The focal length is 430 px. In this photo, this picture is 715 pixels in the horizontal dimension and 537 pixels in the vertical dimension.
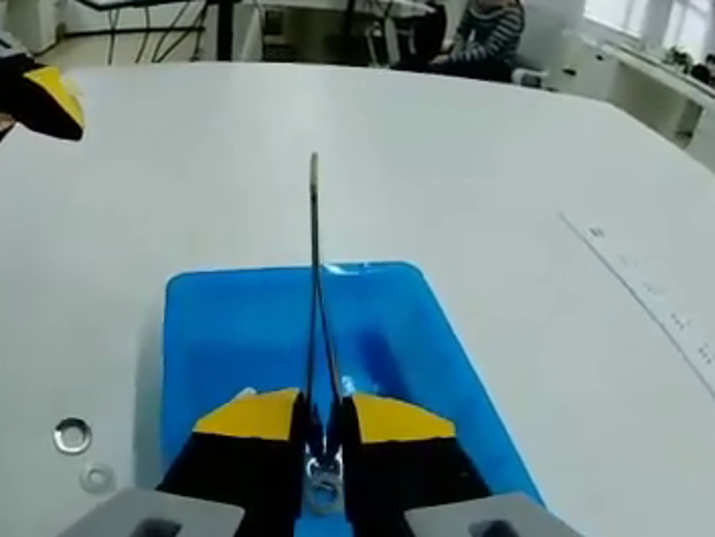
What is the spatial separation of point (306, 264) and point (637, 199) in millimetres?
434

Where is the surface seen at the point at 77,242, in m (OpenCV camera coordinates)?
(-0.191, -0.012, 0.249)

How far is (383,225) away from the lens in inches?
12.91

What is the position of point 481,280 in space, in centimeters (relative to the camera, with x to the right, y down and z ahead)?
(8.8, 1.0, 29.7)

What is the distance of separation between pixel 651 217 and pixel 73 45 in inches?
176.50

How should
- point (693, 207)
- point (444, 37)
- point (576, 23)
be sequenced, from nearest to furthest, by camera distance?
point (693, 207), point (444, 37), point (576, 23)

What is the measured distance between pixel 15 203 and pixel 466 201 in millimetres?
392

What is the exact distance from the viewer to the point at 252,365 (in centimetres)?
20.9

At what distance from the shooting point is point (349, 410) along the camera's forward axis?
103mm

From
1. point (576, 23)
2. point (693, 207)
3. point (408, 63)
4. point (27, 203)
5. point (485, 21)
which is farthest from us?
point (576, 23)

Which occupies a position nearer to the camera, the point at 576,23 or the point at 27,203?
the point at 27,203

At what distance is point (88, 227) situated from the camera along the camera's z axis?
262 mm

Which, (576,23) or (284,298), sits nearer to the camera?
(284,298)

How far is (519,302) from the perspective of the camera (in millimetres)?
285

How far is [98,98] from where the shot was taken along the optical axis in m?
0.435

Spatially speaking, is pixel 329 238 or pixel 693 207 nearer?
pixel 329 238

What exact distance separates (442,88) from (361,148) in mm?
324

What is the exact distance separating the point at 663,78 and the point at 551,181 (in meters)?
2.940

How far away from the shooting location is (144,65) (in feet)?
1.807

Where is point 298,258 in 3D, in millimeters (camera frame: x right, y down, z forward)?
(-39, -6, 283)

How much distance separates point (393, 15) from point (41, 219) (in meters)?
2.128

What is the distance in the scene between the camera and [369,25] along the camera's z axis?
197.7 cm

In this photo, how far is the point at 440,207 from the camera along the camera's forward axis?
0.362 m
